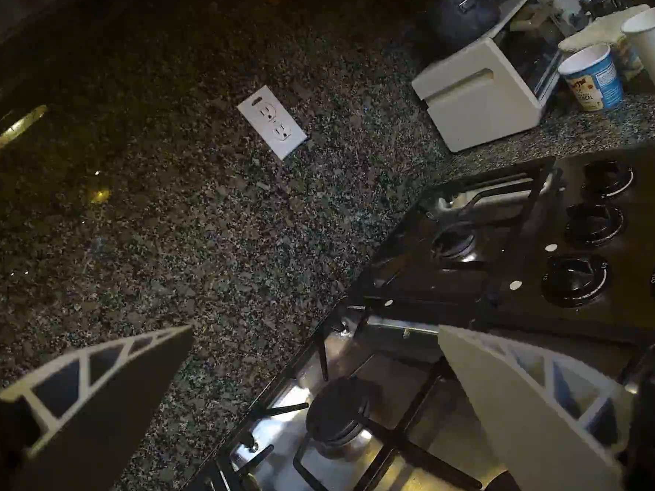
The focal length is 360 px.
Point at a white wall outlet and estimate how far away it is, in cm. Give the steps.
Position in the image: (272, 120)
Opposite edges: (250, 95), (294, 150)
Span in pixels = sqrt((294 - 250)^2 + (150 - 95)^2) = 70 px
Actual span ≈ 11.4 cm
Distance = focal length * actual span / span in pixels = 360 * 11.4 / 70 = 58.6 cm
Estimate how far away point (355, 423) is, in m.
0.352
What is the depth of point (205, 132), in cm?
54.0
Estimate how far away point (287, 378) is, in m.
0.491
